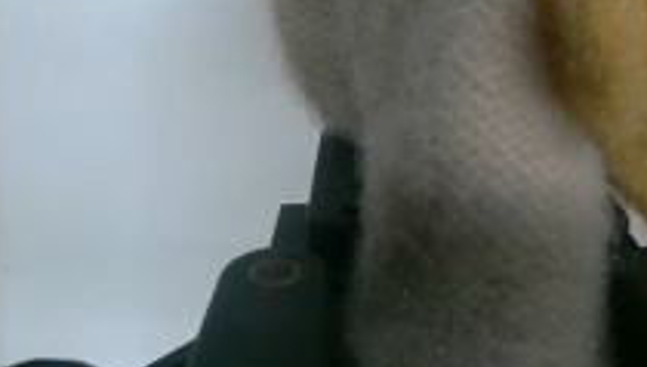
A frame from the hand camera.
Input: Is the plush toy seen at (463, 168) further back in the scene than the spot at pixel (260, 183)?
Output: No.
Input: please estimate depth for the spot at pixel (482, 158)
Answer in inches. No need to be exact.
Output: 3 in.
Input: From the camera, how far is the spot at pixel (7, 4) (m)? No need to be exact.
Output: 0.19 m.
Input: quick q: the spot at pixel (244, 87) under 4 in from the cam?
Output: No.
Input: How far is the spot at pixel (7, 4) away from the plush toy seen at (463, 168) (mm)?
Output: 167 mm.
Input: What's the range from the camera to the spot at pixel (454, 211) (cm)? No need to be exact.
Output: 7 cm.
